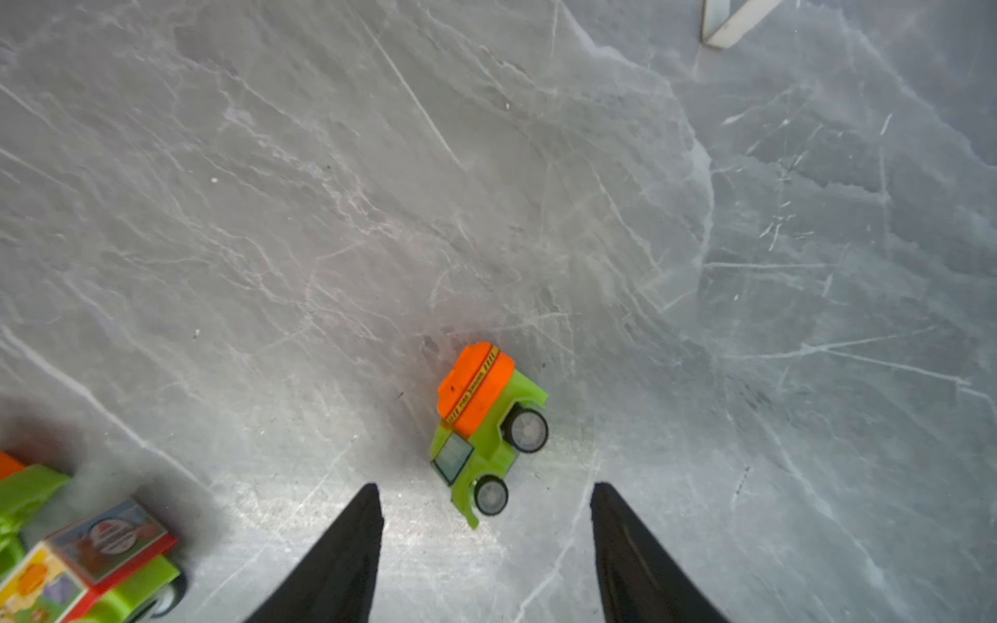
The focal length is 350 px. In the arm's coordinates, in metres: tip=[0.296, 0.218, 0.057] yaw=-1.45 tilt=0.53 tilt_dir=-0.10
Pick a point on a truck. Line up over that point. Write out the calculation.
Truck: pixel (488, 431)
Where the gripper would land: (482, 473)
Error right in the image ≈ 0.003 m
Error up in the image ≈ 0.013 m
Image right, in the arm's axes = (cos(yaw), sin(yaw)) = (cos(-1.45), sin(-1.45)) = (0.121, -0.993)
Image up, in the arm's axes = (-sin(yaw), cos(yaw)) = (0.993, 0.121)
Move = error right × image right + error up × image up = 0.003 × (0.121, -0.993) + 0.013 × (0.993, 0.121) = (0.013, -0.001) m
Goal = tip + move = (0.296, 0.218) + (0.013, -0.001) = (0.309, 0.217) m
Distance to move = √(0.013² + (-0.001)²) = 0.013 m
Already lined up (within 0.02 m)? 0.013 < 0.02, so yes
